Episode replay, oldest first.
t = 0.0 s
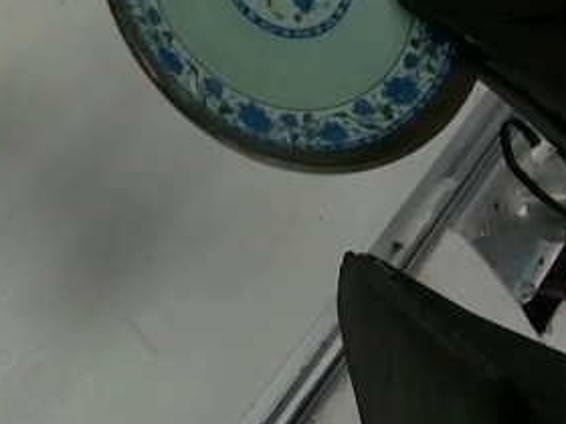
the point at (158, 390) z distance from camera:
477 millimetres
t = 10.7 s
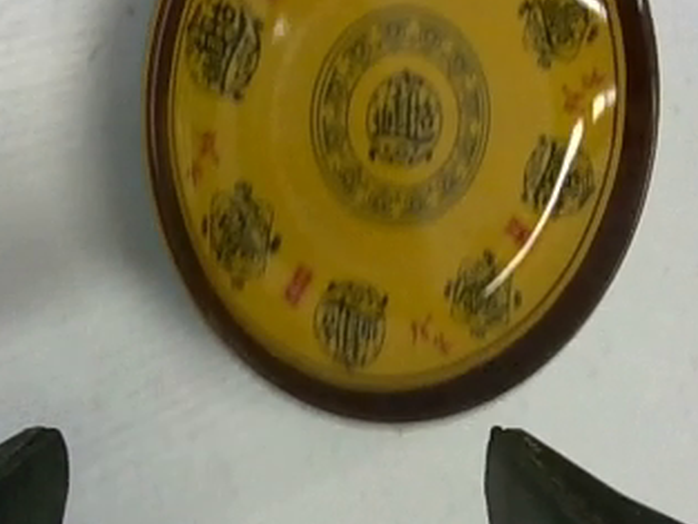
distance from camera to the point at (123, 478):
216 millimetres
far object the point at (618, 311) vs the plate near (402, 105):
the point at (618, 311)
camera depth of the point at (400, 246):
234 millimetres
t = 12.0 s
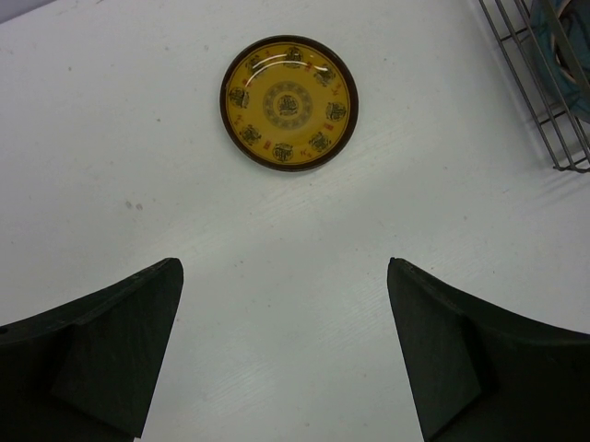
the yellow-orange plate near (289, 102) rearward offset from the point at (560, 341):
340 millimetres
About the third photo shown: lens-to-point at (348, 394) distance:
414 millimetres
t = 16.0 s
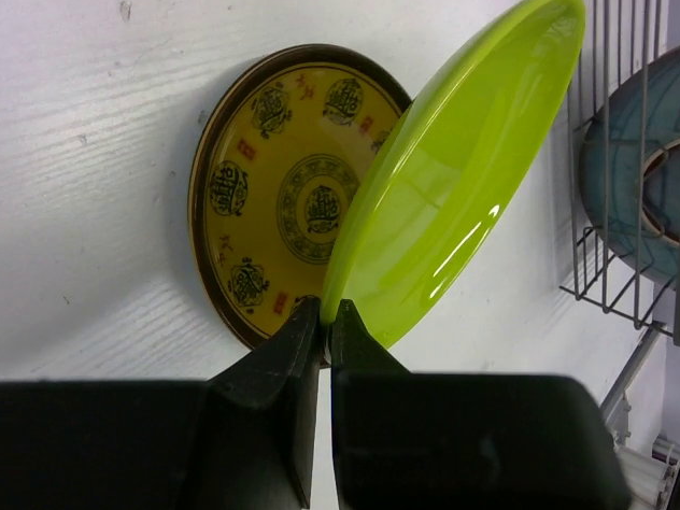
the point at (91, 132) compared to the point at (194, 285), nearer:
the point at (91, 132)
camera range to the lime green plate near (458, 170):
204 millimetres
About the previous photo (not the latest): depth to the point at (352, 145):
418 millimetres
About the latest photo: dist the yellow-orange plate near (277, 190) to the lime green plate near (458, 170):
88 millimetres
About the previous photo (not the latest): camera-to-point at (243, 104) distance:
394 millimetres
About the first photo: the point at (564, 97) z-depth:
277 millimetres
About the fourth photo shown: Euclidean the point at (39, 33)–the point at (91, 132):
32 millimetres
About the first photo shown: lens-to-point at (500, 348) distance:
101 millimetres
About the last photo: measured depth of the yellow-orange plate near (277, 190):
192 millimetres
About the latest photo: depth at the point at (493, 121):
193 millimetres
